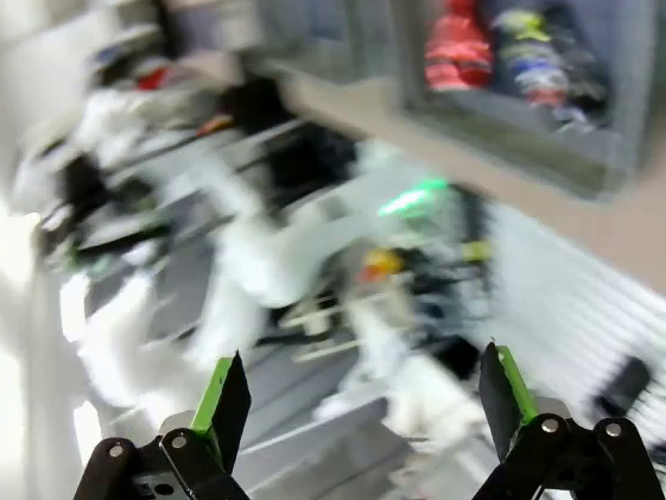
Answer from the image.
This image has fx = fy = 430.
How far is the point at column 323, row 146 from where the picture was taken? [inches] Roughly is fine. About 113 inches.
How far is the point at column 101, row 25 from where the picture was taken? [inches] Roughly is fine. About 186 inches.
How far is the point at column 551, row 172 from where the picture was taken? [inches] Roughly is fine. About 13 inches.
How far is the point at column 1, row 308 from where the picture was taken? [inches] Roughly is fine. About 94 inches.
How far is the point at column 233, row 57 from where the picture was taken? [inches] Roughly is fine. About 65 inches.
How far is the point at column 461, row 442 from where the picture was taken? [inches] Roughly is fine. About 37 inches.
